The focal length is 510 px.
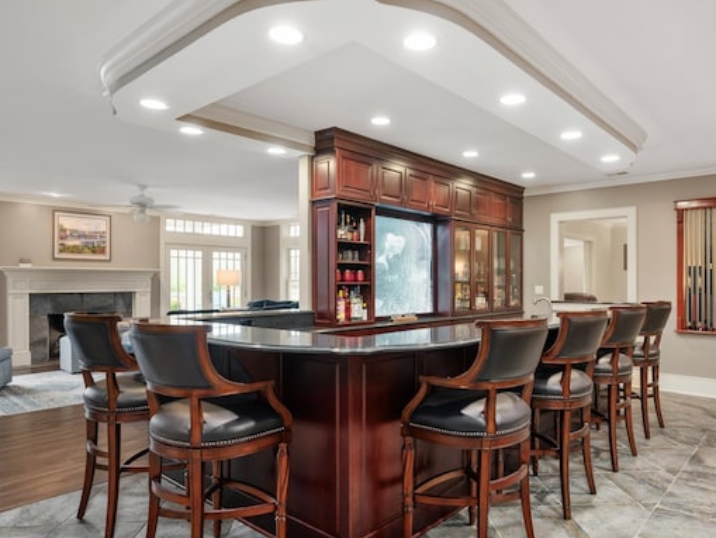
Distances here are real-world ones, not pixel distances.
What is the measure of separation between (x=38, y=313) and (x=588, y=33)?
8351 millimetres

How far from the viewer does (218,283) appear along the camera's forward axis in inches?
372

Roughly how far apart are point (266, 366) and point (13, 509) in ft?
5.73

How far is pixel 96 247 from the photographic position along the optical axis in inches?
341

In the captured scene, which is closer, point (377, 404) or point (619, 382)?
point (377, 404)

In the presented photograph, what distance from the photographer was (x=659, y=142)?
14.8 ft

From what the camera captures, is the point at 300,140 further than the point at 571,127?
Yes

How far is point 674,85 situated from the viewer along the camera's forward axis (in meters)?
3.20

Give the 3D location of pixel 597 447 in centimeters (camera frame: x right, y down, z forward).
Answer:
(179, 133, 369)

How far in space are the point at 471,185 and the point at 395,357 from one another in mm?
3945

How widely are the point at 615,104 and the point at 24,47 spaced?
3675 millimetres

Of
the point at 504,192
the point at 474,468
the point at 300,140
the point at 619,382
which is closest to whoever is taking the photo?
the point at 474,468

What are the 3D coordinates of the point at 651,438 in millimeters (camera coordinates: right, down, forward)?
(2322, 1339, 3869)

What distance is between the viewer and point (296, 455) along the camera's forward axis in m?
2.37

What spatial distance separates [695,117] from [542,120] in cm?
140

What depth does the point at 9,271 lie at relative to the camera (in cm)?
770

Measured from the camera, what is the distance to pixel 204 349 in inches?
75.0

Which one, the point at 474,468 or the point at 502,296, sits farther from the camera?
the point at 502,296

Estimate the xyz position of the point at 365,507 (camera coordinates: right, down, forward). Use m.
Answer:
(0.03, 1.04, 2.21)

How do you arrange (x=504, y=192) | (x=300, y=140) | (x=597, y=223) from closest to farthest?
(x=300, y=140) < (x=504, y=192) < (x=597, y=223)

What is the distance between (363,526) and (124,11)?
8.40ft

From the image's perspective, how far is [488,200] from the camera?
614 cm

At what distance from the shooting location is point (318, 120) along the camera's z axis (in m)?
3.99
